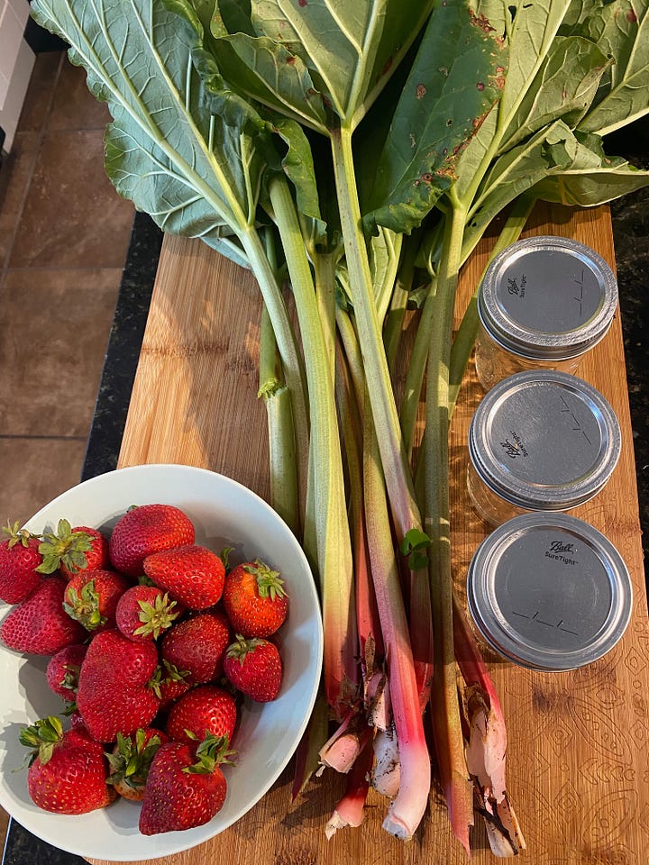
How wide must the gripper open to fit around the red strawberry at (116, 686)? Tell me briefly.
Around 3.4 cm, I'd say.
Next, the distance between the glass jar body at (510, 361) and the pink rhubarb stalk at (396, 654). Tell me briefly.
It comes to 16.6 cm.
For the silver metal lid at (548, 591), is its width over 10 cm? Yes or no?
No.
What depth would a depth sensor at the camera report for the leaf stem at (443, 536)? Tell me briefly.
Roughly 48.0 cm from the viewpoint.
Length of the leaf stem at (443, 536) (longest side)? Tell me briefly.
Roughly 34.0 cm.
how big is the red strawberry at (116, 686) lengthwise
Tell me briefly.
4.9 cm.
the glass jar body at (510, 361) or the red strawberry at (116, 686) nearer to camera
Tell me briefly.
The red strawberry.
